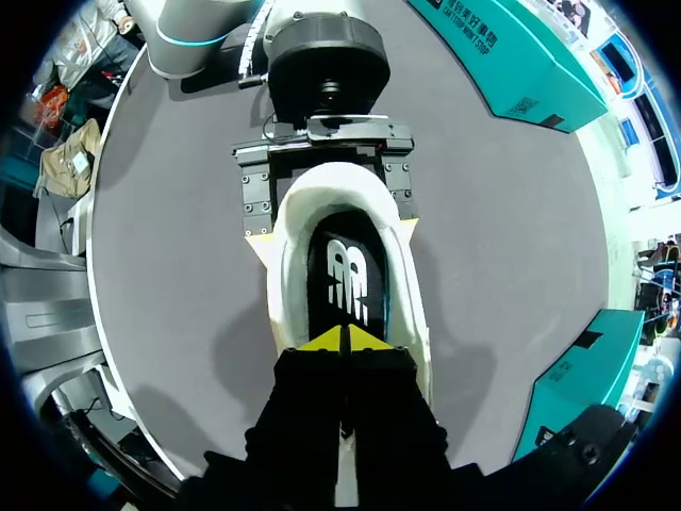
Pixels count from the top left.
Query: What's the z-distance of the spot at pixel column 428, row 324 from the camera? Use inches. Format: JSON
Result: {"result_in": 7.8}
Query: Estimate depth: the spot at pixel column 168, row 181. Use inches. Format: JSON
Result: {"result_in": 7.5}
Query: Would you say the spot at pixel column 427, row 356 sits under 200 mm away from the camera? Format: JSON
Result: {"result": true}
